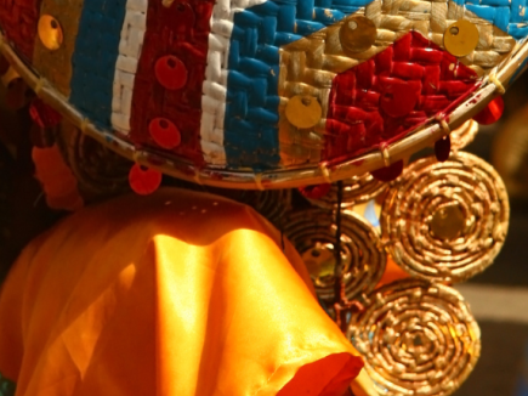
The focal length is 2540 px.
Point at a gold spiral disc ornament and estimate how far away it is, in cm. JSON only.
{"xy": [419, 340], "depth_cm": 178.3}
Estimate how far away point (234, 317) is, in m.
1.62
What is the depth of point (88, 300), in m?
1.68
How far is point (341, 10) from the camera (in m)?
1.62
